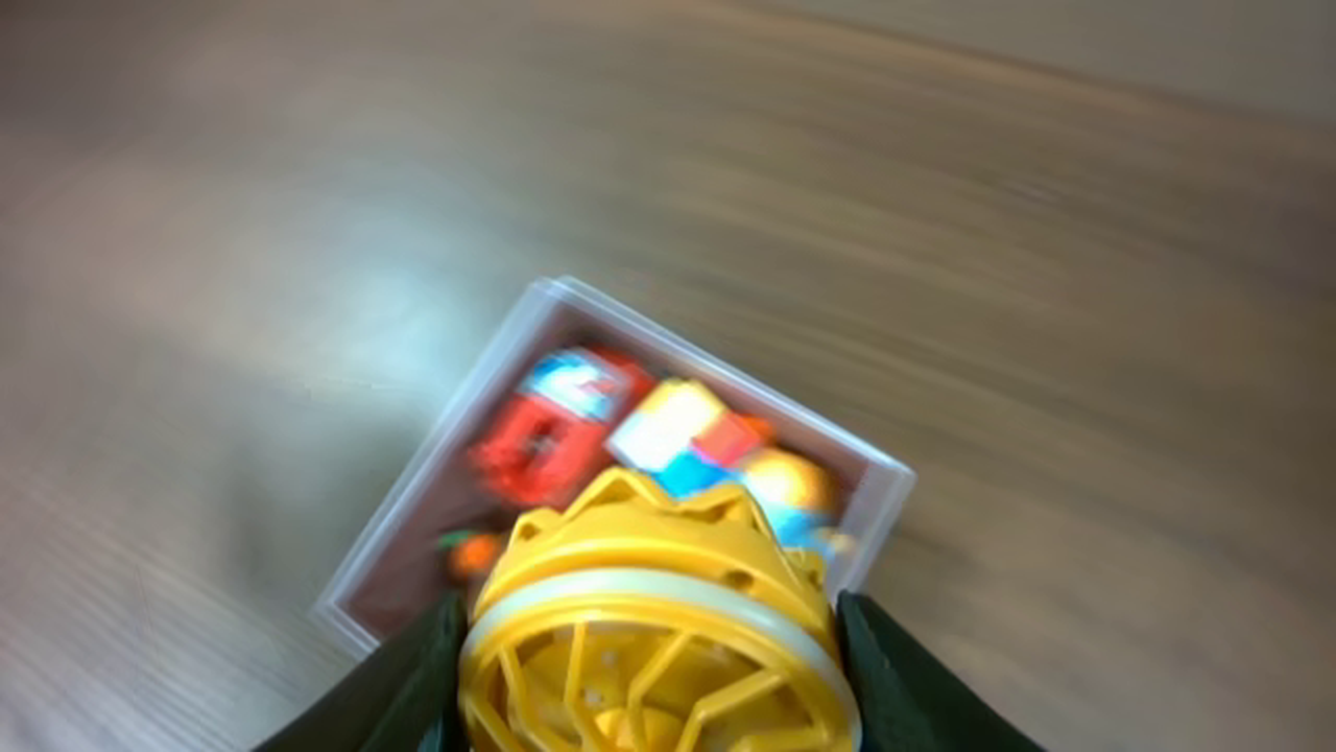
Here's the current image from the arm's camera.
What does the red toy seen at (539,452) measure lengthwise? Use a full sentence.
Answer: The span of the red toy seen at (539,452) along its longest direction is 9.8 cm.
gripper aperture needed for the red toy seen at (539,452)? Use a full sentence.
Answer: Measured across, the red toy seen at (539,452) comes to 6.2 cm.
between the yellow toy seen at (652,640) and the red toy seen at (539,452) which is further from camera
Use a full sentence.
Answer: Comparing how far the yellow toy seen at (652,640) and the red toy seen at (539,452) are from the camera, the farther is the red toy.
